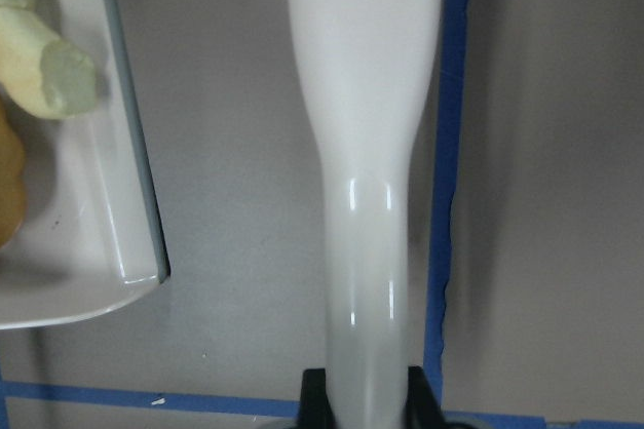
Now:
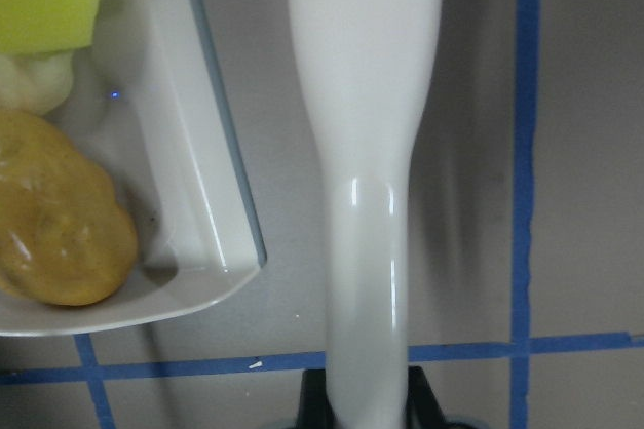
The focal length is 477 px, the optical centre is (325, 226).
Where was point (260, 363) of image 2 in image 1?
[163, 401]
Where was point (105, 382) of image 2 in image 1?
[6, 399]
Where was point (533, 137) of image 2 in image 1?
[453, 201]
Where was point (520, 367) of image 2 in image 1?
out of view
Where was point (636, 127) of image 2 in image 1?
[559, 204]
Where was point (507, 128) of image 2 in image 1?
[427, 189]
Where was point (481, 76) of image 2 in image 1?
hidden
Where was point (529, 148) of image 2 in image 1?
[448, 212]
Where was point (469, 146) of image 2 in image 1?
hidden
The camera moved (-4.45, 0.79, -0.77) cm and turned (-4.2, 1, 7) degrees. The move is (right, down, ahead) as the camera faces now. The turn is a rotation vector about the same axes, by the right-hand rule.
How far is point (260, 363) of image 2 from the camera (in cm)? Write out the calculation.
In image 1: (163, 401)
Lens distortion: small
Corrected for the turn = (163, 401) rotated by (4.2, -1, -7) degrees = (178, 382)
Parallax in x = 178 - 260 = -82 px
Pixels from centre = 178 - 325 = -147 px
Depth = (focal length * move right - pixels from centre * move ahead) / parallax = (477 * (-4.45) - (-147) * (-0.77)) / (-82) = (-2122.65 - 113.19) / (-82) = -2235.84 / (-82) = 27.3 cm
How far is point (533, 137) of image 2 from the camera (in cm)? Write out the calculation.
In image 1: (453, 201)
Lens distortion: small
Corrected for the turn = (453, 201) rotated by (4.2, -1, -7) degrees = (439, 151)
Parallax in x = 439 - 533 = -94 px
Pixels from centre = 439 - 325 = 114 px
Depth = (focal length * move right - pixels from centre * move ahead) / parallax = (477 * (-4.45) - 114 * (-0.77)) / (-94) = (-2122.65 - (-87.78)) / (-94) = -2034.87 / (-94) = 21.6 cm
